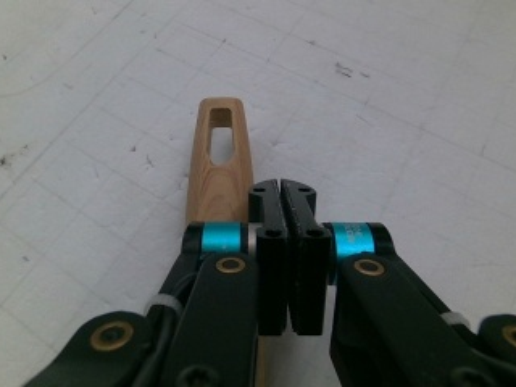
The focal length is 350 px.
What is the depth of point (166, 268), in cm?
12.2
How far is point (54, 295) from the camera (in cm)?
12.0
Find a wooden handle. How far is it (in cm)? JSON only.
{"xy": [220, 183], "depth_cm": 9.9}
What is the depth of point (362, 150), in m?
0.138
